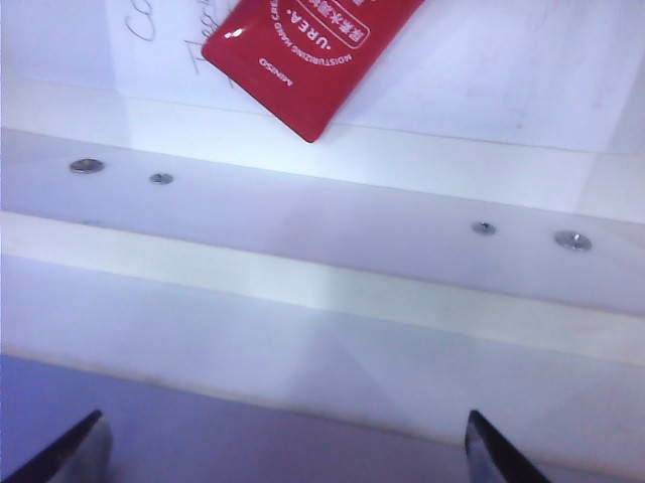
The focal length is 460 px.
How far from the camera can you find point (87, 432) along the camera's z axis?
84 millimetres
